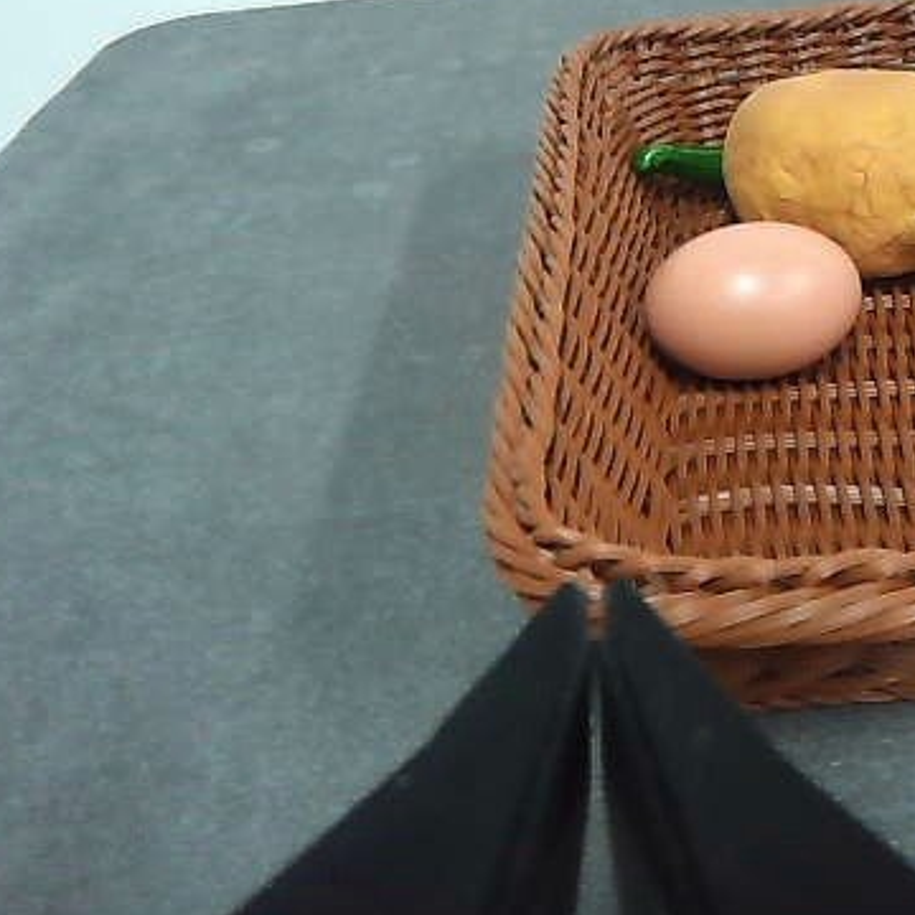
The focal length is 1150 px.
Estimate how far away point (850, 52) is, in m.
0.428
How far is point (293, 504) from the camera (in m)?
0.323
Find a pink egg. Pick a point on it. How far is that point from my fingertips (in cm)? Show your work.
Where the fingertips would meet: at (605, 614), depth ≈ 12.3 cm
Pink egg: at (756, 298), depth ≈ 30.4 cm
Ahead = object depth − fingertip depth = 30.4 − 12.3 = 18.1 cm
Right of the fingertips ≈ 4.1 cm
Down from the fingertips ≈ -4.0 cm
Straight-line distance = √(ahead² + right² + down²) = √(18.1² + 4.1² + (-4.0)²) = 19.0 cm
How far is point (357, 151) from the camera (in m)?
0.520
